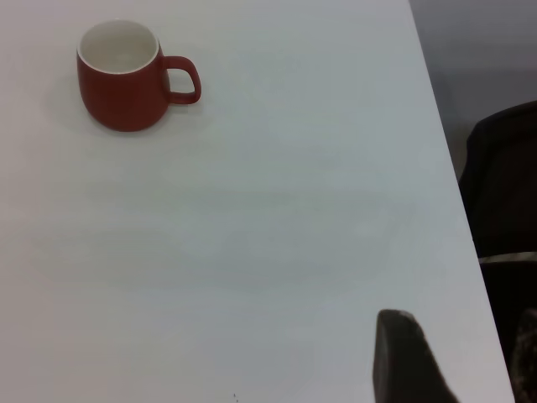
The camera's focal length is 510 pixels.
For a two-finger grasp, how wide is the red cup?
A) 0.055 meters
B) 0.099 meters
B) 0.099 meters
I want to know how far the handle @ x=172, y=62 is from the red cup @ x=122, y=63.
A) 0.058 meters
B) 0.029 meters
A) 0.058 meters
